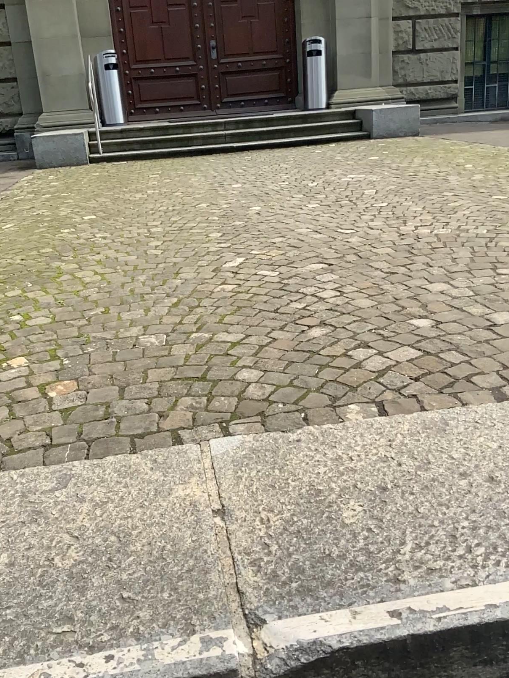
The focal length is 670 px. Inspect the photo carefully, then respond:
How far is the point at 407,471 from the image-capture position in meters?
1.44

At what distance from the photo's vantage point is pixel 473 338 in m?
2.14

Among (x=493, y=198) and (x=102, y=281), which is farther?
(x=493, y=198)

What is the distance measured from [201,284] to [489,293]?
118 cm

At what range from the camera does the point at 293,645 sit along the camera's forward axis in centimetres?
105

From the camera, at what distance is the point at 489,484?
138 cm

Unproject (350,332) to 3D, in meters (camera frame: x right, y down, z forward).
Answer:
(0.32, -0.02, 2.28)

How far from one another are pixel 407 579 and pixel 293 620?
212 millimetres

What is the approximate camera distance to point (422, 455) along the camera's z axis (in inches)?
58.8

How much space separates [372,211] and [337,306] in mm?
1689

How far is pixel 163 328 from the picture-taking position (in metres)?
2.45

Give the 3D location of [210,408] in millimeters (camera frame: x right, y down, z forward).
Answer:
(-119, 187, 1829)

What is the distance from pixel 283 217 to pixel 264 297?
1479 millimetres

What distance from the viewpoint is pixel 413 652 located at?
1.08 meters

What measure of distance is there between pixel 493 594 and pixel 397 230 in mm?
2647

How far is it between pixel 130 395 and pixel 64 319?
0.82m

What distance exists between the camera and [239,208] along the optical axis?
4.52 meters

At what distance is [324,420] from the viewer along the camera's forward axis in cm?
171

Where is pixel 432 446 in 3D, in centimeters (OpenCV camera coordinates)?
(40, 24, 153)
